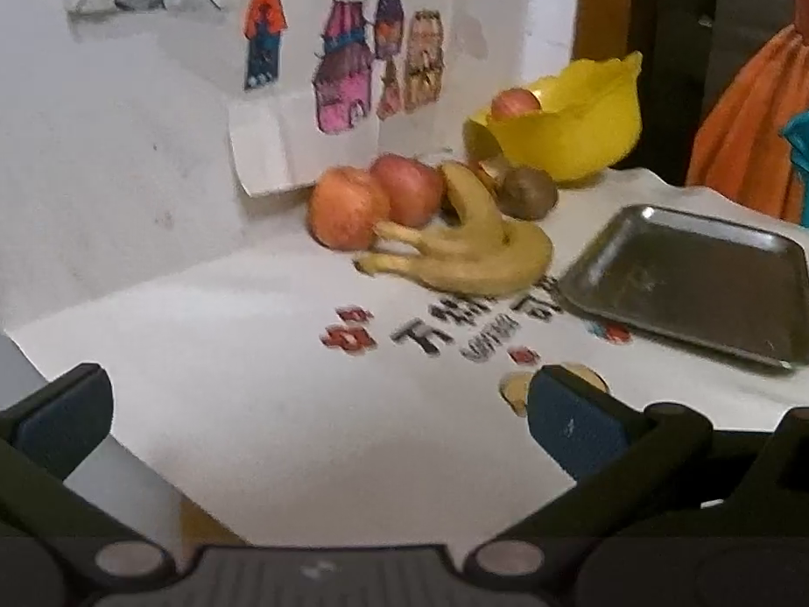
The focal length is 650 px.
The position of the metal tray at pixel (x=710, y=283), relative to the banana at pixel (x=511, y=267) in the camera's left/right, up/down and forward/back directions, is 0.193 meters to the right, 0.021 meters down and 0.032 meters forward.
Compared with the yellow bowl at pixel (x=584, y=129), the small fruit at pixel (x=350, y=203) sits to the left in the photo.
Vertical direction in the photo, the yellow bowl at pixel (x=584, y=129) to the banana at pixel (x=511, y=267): down.
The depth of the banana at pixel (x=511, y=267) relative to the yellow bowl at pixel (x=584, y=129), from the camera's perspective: closer.
